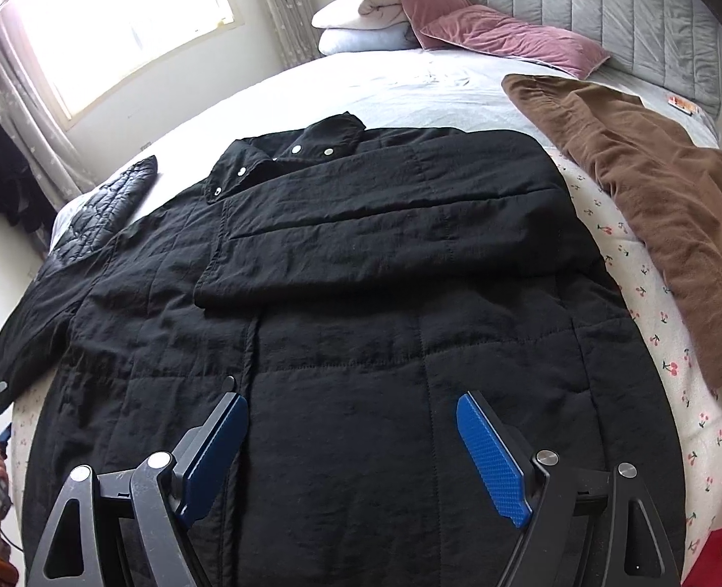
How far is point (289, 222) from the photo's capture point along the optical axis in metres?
0.29

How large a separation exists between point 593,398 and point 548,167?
0.21 metres

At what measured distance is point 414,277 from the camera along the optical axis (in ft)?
0.74

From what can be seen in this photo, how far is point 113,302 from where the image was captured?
0.29m

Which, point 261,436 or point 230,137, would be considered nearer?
point 261,436

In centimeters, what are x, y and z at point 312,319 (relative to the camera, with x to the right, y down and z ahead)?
(-3.7, 1.9, 23.6)

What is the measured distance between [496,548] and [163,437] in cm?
24.8

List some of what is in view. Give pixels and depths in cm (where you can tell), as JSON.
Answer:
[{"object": "shiny black quilted garment", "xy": [106, 210], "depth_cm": 49.6}, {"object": "brown garment", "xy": [656, 220]}, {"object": "grey headboard", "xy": [605, 8]}, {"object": "large black quilted coat", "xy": [353, 285], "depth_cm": 23.4}]

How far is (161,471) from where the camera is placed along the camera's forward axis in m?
0.06

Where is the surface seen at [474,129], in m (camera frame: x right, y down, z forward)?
(0.178, -0.259, 0.422)

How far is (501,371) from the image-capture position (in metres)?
0.18

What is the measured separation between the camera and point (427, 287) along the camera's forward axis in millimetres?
229

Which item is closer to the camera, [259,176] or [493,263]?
[493,263]

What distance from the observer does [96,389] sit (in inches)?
8.97

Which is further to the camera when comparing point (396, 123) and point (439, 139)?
point (396, 123)

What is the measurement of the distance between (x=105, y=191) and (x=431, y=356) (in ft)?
2.70

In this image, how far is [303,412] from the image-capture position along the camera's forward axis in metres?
0.19

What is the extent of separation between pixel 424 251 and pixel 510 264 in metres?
0.07
